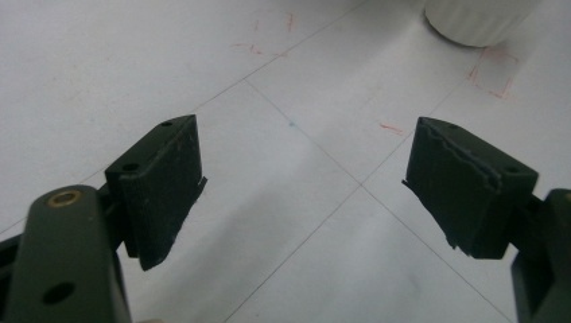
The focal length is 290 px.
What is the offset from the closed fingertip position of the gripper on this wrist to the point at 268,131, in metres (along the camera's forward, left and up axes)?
(0.053, 0.014, 0.012)

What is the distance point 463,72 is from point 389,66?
52 millimetres

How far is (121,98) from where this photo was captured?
162 millimetres

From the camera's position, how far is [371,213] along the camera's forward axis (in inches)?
5.68

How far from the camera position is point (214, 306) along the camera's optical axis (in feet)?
0.393

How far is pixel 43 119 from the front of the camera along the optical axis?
151 millimetres

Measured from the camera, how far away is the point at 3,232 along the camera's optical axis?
0.409 feet

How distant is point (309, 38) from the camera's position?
0.197m

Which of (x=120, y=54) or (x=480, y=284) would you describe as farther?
(x=120, y=54)

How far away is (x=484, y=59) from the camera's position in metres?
0.201

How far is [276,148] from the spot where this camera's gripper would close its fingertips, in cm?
5.0

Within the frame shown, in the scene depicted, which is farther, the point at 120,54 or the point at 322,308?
the point at 120,54

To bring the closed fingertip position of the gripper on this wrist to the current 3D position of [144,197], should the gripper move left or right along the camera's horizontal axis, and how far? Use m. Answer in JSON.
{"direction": "left", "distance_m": 0.039}

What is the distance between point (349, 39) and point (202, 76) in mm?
102

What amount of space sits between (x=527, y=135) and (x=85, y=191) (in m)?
0.222

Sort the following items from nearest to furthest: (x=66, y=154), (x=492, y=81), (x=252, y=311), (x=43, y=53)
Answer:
(x=252, y=311) < (x=66, y=154) < (x=43, y=53) < (x=492, y=81)

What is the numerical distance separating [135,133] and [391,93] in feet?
0.492

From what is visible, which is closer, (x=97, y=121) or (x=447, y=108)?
(x=97, y=121)

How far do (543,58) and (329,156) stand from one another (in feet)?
0.593

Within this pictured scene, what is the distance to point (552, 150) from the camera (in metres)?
0.171

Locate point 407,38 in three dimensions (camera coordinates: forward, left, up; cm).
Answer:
(20.6, -8.6, 8.8)

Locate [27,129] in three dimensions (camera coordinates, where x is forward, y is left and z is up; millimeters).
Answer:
(148, 131, 16)

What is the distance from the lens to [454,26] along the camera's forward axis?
0.192 m

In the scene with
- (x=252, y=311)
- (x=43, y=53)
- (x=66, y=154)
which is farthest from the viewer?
(x=43, y=53)

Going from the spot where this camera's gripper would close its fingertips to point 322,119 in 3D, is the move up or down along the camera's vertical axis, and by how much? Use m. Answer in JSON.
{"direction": "up", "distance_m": 0.020}

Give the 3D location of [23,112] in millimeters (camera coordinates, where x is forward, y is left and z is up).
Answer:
(152, 137, 26)

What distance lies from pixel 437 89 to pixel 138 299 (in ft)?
0.655
